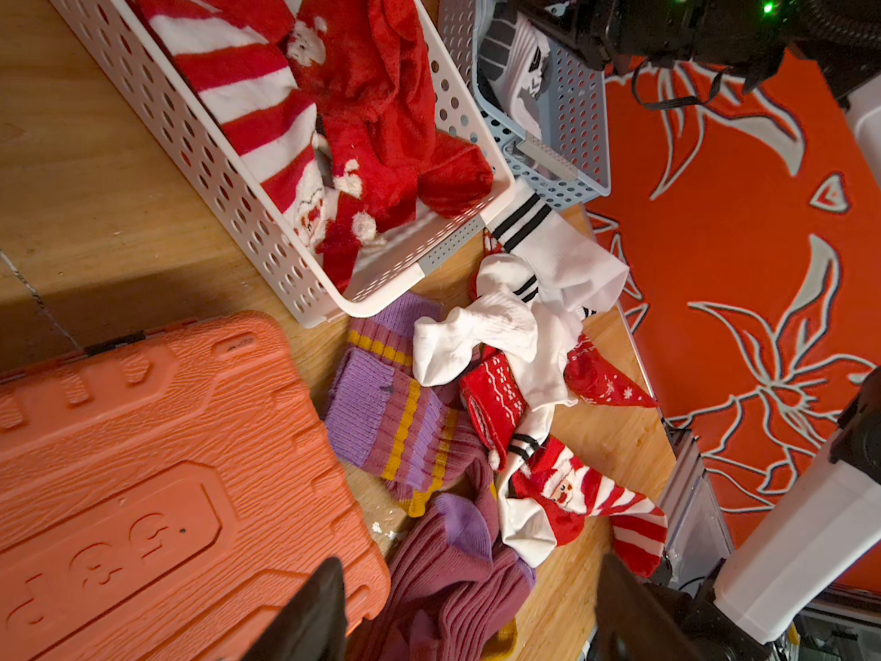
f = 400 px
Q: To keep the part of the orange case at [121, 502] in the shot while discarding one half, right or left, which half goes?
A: right
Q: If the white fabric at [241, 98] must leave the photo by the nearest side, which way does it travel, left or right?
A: left
